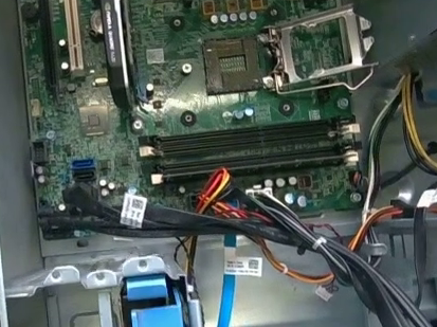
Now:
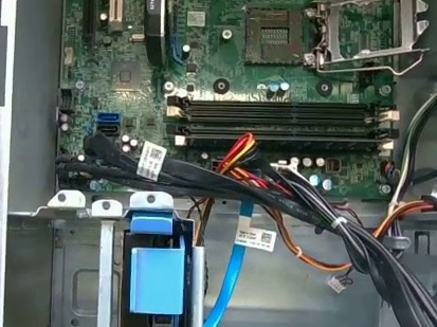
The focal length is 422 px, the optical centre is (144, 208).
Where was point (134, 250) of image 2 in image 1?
[134, 313]
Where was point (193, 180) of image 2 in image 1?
[176, 223]
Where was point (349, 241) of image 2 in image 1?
[331, 259]
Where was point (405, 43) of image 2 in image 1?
[355, 59]
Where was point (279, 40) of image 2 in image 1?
[238, 67]
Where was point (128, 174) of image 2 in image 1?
[112, 223]
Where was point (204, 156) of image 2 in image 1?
[182, 189]
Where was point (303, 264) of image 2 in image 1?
[289, 278]
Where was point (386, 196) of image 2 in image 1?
[358, 203]
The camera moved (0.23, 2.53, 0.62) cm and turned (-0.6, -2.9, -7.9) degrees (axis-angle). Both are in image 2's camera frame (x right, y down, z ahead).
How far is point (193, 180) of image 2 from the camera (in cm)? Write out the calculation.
Match in image 1: (176, 223)
Lens distortion: small
Corrected for the turn = (176, 223) rotated by (0.6, 2.9, 7.9) degrees = (195, 224)
Disparity in y = 224 - 180 = 44 px
Pixels from centre = 224 - 208 = 16 px
Depth = (focal length * move down - pixels from centre * move ahead) / disparity = (422 * 2.53 - 16 * 0.62) / 44 = (1067.66 - 9.92) / 44 = 1057.74 / 44 = 24.0 cm
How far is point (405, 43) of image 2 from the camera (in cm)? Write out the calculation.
Match in image 1: (355, 59)
Lens distortion: small
Corrected for the turn = (355, 59) rotated by (0.6, 2.9, 7.9) degrees = (403, 83)
Disparity in y = 83 - 43 = 40 px
Pixels from centre = 83 - 208 = -125 px
Depth = (focal length * move down - pixels from centre * move ahead) / disparity = (422 * 2.53 - (-125) * 0.62) / 40 = (1067.66 - (-77.5)) / 40 = 1145.16 / 40 = 28.6 cm
